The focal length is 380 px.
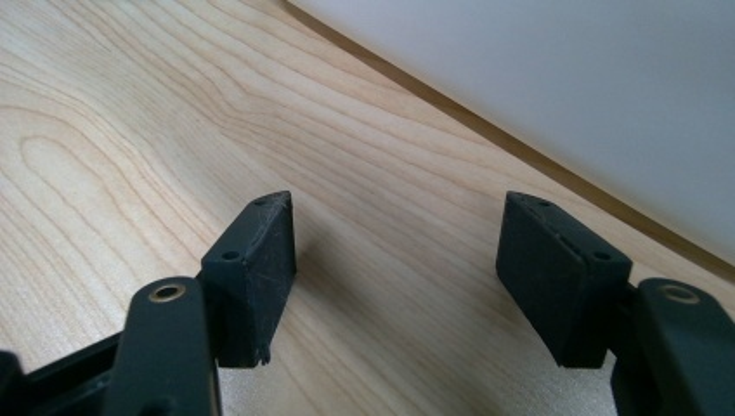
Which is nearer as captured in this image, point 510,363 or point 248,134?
point 510,363

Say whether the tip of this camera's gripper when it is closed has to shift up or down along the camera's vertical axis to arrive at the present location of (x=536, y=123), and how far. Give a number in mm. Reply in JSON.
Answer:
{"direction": "up", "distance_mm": 30}

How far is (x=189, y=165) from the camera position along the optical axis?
0.124 meters

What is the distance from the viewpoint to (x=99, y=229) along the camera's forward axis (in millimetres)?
112

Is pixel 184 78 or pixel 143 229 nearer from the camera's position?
pixel 143 229

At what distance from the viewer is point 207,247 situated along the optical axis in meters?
0.109

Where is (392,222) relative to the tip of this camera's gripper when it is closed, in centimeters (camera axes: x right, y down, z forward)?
(-0.1, -0.2, 0.1)

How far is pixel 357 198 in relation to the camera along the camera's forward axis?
11.7cm

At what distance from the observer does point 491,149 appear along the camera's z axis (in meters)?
0.126

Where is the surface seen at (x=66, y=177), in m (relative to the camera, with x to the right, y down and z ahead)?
(-0.097, -0.010, 0.121)

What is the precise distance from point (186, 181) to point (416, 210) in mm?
74

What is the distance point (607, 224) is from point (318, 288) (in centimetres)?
8.8

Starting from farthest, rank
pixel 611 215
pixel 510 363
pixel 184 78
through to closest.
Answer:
pixel 184 78
pixel 611 215
pixel 510 363

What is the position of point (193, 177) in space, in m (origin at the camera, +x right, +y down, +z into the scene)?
(-0.056, -0.010, 0.121)

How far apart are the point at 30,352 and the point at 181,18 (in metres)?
0.136

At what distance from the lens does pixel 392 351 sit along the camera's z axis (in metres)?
0.095

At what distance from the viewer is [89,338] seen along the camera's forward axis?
9.7 centimetres

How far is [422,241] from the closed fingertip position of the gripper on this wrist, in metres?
0.008

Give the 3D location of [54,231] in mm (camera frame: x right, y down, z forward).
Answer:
(-93, 7, 112)

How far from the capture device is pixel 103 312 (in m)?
0.100

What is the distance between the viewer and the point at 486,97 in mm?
113

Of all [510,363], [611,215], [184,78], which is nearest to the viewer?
[510,363]

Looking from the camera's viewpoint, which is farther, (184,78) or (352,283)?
(184,78)

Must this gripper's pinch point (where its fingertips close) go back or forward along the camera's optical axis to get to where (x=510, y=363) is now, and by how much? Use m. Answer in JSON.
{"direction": "back", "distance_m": 0.019}

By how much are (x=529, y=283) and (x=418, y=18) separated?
0.270 ft

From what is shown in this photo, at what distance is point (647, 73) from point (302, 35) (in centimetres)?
12.2

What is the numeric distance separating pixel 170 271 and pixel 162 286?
0.154 feet
